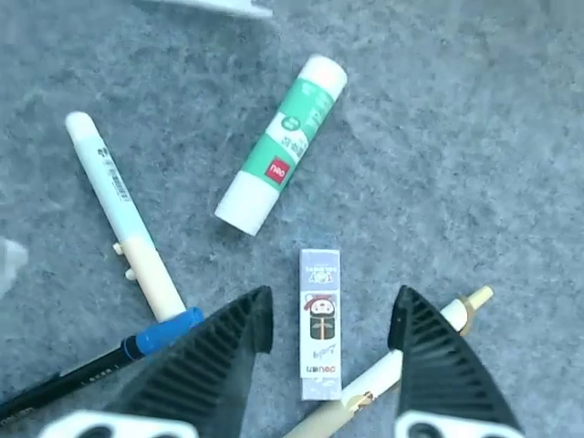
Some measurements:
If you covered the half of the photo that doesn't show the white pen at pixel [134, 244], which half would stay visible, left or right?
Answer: left
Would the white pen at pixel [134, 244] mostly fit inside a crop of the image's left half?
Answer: yes
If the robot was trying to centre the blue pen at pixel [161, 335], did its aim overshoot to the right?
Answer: yes
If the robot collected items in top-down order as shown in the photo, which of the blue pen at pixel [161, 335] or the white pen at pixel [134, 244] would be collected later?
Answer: the blue pen
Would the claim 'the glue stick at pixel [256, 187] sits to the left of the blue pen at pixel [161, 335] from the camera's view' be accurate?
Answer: no
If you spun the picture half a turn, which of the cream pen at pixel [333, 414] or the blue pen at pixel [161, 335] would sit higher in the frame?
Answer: the cream pen
